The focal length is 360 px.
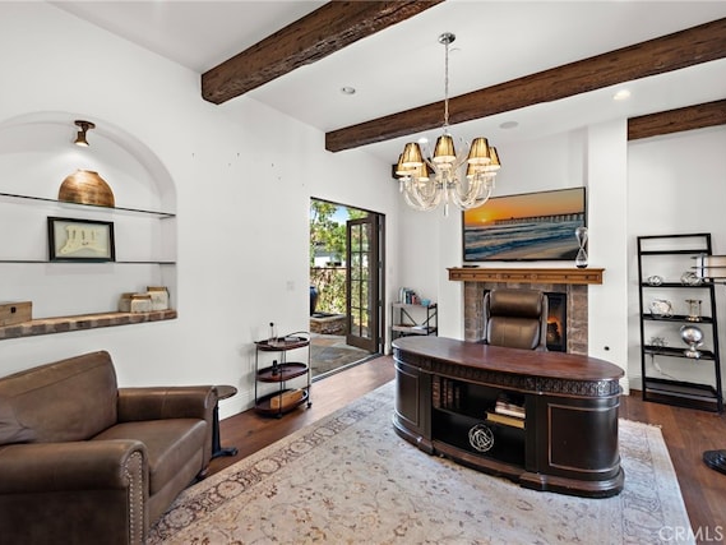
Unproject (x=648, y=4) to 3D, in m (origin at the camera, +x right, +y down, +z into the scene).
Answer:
(1.84, -1.72, 2.29)

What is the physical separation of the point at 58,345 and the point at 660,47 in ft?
15.5

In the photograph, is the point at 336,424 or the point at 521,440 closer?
the point at 521,440

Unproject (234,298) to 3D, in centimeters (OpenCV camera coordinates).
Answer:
(-126, 25, 362)

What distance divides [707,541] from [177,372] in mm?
3679

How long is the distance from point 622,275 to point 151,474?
15.7ft

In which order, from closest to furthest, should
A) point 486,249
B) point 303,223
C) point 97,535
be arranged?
point 97,535 < point 303,223 < point 486,249

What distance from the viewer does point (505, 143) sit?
5.02 m

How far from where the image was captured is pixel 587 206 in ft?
14.4

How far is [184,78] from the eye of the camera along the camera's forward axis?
10.4 ft

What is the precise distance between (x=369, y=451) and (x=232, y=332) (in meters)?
1.73

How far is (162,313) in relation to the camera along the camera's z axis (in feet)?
9.93

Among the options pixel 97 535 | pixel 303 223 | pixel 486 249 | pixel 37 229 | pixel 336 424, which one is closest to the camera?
pixel 97 535

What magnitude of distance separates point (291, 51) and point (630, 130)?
12.9 feet

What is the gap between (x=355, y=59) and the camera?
296cm

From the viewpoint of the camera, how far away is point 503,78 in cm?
321

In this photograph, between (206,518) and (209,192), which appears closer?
(206,518)

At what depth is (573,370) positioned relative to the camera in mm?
2314

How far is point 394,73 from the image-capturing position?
315cm

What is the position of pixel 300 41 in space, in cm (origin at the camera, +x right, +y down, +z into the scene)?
(-42, -157, 249)

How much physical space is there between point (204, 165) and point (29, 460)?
2466 mm

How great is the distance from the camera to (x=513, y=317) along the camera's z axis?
3320 mm

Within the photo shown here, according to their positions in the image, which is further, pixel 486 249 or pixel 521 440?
pixel 486 249
